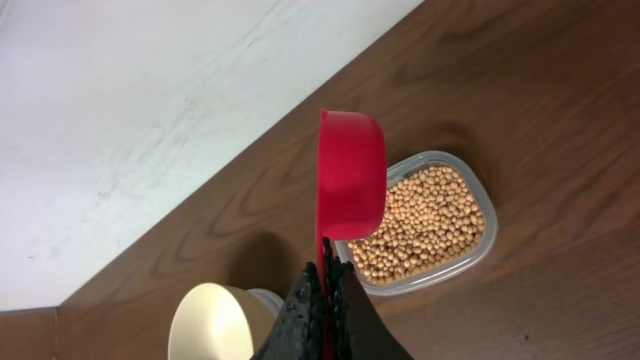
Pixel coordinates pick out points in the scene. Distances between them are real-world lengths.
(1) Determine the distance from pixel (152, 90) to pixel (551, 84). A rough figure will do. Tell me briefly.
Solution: About 47 centimetres, straight-line.
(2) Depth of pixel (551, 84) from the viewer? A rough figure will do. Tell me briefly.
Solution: 34 centimetres.
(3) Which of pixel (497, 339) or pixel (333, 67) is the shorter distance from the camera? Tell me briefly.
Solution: Pixel (497, 339), by the look of it.
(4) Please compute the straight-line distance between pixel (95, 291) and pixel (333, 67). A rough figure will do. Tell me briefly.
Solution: Just about 82 centimetres.
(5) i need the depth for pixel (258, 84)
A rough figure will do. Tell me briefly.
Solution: I'd say 48 centimetres.
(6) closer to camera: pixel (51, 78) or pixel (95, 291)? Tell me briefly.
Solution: Pixel (51, 78), I think.
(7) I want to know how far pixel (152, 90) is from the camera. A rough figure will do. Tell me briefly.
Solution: The camera is 43 centimetres from pixel (152, 90).
